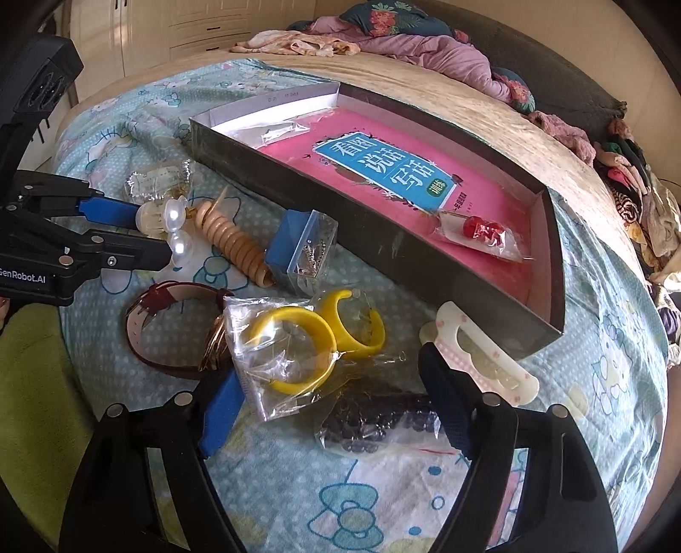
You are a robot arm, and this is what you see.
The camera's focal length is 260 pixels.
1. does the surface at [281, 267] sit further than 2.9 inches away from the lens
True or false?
true
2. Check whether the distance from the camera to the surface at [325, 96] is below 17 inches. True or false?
true
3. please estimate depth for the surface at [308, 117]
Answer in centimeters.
26.4 centimeters
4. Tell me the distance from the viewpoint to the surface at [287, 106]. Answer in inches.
9.6 inches
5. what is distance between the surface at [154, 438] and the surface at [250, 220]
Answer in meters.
0.135 meters
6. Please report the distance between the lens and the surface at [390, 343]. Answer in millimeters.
134 millimeters
